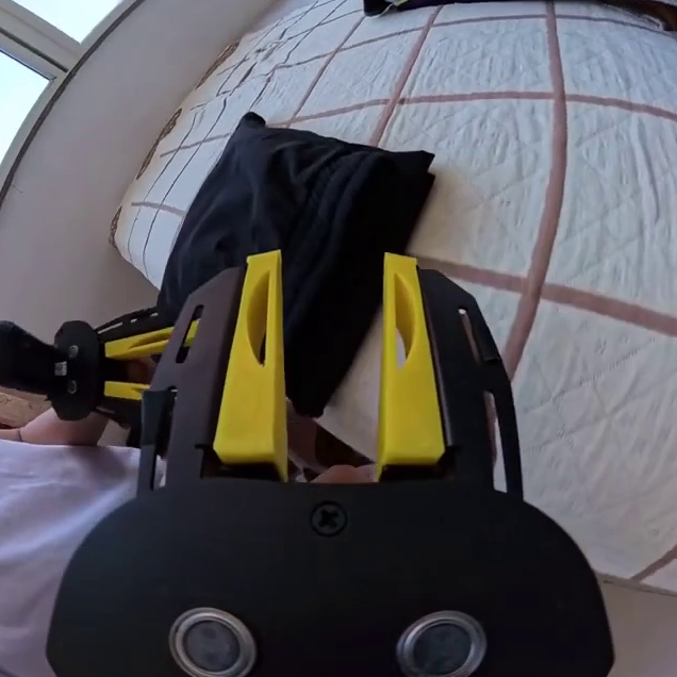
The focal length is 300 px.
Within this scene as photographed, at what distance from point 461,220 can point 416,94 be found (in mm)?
198

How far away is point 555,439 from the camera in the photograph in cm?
15.6

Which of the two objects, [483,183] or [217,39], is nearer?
[483,183]

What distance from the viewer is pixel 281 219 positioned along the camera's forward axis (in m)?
0.247

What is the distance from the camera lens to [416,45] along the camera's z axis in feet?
0.932

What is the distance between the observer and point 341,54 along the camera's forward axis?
37.5cm

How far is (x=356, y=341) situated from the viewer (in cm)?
25.1

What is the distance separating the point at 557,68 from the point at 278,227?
345 millimetres

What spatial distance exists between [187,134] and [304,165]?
785 millimetres

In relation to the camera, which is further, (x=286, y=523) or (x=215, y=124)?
(x=215, y=124)

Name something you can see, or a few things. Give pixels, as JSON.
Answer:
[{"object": "bed cover", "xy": [653, 234]}]

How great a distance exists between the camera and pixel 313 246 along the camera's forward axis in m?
0.235

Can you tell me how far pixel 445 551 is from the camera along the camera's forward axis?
0.045 metres

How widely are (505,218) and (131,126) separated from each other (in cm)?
147.8

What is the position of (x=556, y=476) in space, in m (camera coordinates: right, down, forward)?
(0.137, 0.093, 0.151)

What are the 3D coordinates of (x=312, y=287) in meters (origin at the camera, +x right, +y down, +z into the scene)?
(-0.021, -0.040, 0.236)

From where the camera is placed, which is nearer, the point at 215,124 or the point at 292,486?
the point at 292,486

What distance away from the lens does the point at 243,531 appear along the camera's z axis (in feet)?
0.154
